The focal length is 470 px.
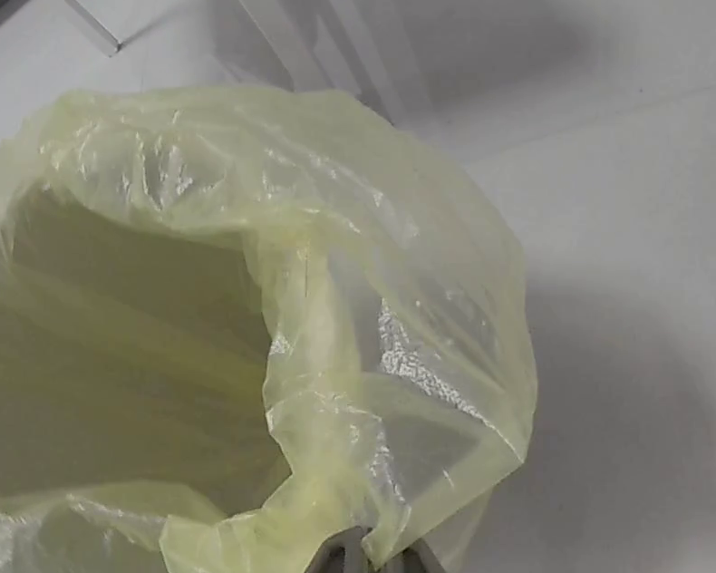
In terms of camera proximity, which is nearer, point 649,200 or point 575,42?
point 649,200

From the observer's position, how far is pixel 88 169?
0.16m

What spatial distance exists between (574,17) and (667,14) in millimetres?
93

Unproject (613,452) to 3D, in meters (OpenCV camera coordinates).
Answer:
(0.170, 0.111, 0.279)

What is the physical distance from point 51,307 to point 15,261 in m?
0.03

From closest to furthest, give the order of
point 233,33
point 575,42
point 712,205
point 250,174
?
point 250,174 < point 712,205 < point 575,42 < point 233,33

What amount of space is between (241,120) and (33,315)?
0.14m

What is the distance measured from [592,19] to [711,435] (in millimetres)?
380

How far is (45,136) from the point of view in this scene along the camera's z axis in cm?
16.7

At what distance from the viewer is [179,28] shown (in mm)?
630

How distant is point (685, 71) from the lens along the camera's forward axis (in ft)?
1.11

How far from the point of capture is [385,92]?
0.44 metres

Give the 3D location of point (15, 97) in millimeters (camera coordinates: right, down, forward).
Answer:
(-699, -386, 796)

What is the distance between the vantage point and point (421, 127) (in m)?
0.41

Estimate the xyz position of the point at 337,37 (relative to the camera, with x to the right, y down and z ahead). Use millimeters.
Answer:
(-24, -280, 495)

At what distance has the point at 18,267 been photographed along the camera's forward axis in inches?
7.08

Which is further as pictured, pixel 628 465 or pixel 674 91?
pixel 674 91

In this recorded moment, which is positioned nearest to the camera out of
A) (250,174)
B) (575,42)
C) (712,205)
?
(250,174)

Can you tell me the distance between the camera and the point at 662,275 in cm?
30.1

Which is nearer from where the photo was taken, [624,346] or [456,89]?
[624,346]

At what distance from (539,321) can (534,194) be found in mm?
103

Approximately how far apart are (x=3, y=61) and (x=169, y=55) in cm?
70.6

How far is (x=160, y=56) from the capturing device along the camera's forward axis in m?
0.62
